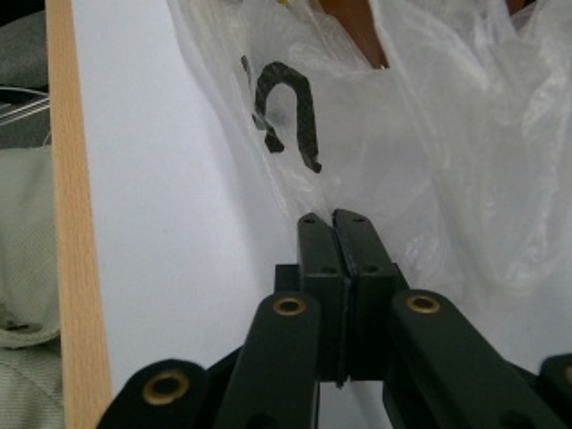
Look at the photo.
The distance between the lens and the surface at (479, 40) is 0.15 m.
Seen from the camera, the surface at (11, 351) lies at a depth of 0.16 m.
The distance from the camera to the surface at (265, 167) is 0.13 m.
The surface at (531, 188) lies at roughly 0.10 m from the camera.
